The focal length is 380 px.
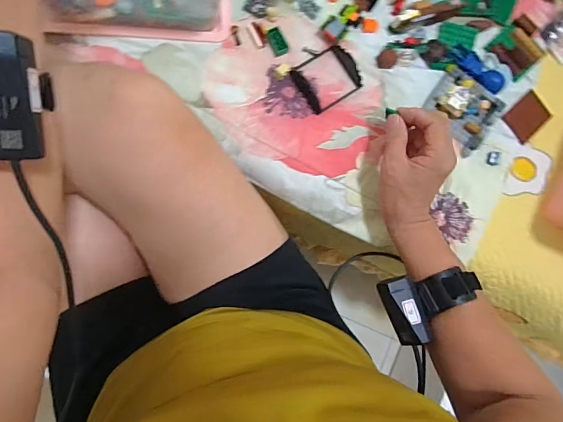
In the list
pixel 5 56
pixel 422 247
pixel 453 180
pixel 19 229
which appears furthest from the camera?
pixel 453 180

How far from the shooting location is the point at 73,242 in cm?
40.8

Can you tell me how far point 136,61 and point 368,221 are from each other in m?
0.337

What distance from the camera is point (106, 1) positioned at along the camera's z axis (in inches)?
15.47

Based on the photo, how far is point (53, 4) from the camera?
15.16 inches

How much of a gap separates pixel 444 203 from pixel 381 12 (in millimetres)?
257

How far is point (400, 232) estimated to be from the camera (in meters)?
0.423

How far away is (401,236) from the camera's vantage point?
0.422 m

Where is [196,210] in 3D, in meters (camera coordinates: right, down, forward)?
(-0.085, 0.000, 0.372)

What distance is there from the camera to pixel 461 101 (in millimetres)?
481

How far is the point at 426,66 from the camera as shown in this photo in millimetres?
498

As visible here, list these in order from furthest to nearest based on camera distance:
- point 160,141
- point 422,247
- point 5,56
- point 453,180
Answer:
point 453,180, point 422,247, point 160,141, point 5,56

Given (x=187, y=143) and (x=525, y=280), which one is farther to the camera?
(x=525, y=280)

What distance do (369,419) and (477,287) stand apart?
252mm

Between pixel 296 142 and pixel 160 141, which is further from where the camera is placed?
pixel 296 142

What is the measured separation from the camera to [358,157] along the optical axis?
471mm

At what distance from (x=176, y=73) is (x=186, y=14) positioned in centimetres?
6.3

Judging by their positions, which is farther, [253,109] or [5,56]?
[253,109]

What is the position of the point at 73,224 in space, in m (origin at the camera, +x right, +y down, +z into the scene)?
(-0.233, 0.015, 0.407)

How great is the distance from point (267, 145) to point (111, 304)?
264 mm

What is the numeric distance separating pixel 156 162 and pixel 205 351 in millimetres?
188

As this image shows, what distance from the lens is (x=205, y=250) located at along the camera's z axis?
399mm

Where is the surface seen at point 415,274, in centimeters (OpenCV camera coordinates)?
(14.1, 6.7, 41.4)
